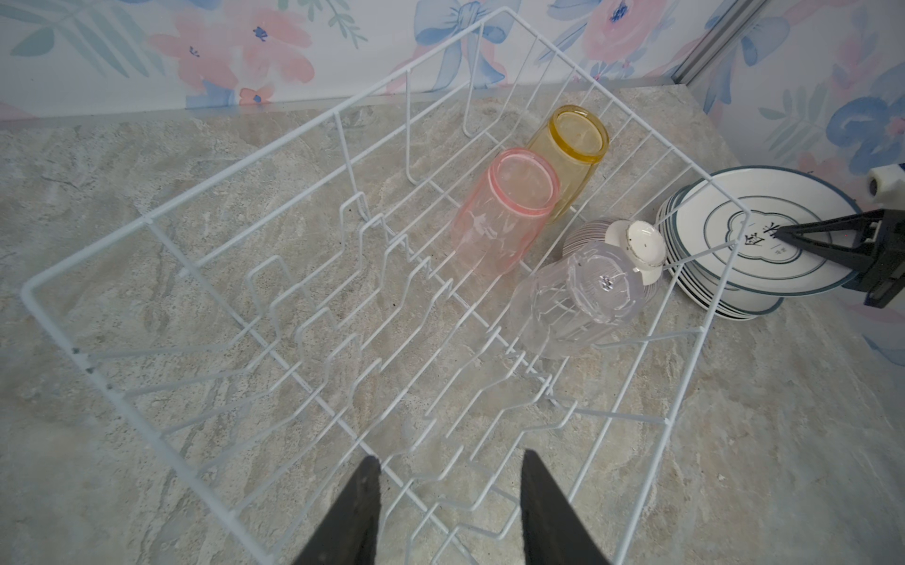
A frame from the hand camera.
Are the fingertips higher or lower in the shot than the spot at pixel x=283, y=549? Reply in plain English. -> The fingertips are higher in the shot.
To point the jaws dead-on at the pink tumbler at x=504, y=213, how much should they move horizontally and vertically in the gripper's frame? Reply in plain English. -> To center the pink tumbler at x=504, y=213 on the tool axis, the gripper moves 0.051 m right and 0.025 m up.
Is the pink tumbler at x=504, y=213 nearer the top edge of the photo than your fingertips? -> Yes.
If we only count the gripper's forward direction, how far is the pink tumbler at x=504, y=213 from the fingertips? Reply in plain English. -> In the pointing direction, the distance still to close between the jaws and the pink tumbler at x=504, y=213 is 0.192 m.
